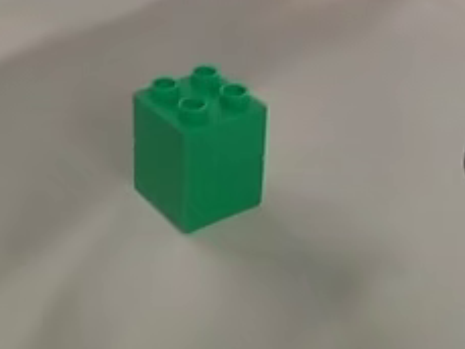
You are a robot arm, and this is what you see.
[INFO] the green cube grip opening: 4.2 cm
